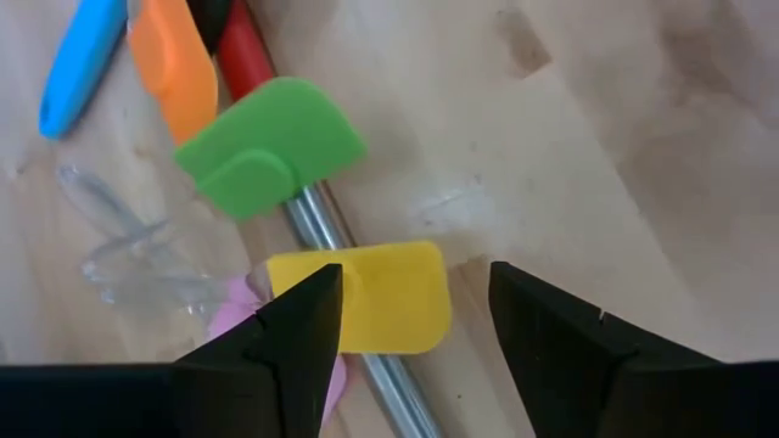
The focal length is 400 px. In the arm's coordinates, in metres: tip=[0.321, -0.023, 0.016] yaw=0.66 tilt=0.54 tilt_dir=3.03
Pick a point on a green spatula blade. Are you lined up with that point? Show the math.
Green spatula blade: pixel (269, 146)
Going straight down, the gripper lands at: (435, 283)
Error right in the image ≈ -0.042 m
Error up in the image ≈ 0.039 m
Image right, in the arm's axes = (cos(yaw), sin(yaw)) = (cos(0.66), sin(0.66)) = (0.790, 0.613)
Image up, in the arm's axes = (-sin(yaw), cos(yaw)) = (-0.613, 0.790)
Move = error right × image right + error up × image up = -0.042 × (0.790, 0.613) + 0.039 × (-0.613, 0.790) = (-0.057, 0.005) m
New position = tip + move = (0.321, -0.023) + (-0.057, 0.005) = (0.264, -0.018) m
Distance to move = √((-0.057)² + 0.005²) = 0.057 m
Lined up (within 0.02 m)? 0.057 ≥ 0.02, so no
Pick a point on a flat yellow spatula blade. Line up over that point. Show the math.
Flat yellow spatula blade: pixel (362, 296)
Going straight down, the gripper lands at: (435, 283)
Error right in the image ≈ -0.021 m
Error up in the image ≈ -0.005 m
Image right, in the arm's axes = (cos(yaw), sin(yaw)) = (cos(0.66), sin(0.66)) = (0.790, 0.613)
Image up, in the arm's axes = (-sin(yaw), cos(yaw)) = (-0.613, 0.790)
Move = error right × image right + error up × image up = -0.021 × (0.790, 0.613) + (-0.005) × (-0.613, 0.790) = (-0.014, -0.017) m
New position = tip + move = (0.321, -0.023) + (-0.014, -0.017) = (0.307, -0.040) m
Distance to move = √((-0.014)² + (-0.017)²) = 0.022 m
Already lined up (within 0.02 m)? 0.022 ≥ 0.02, so no
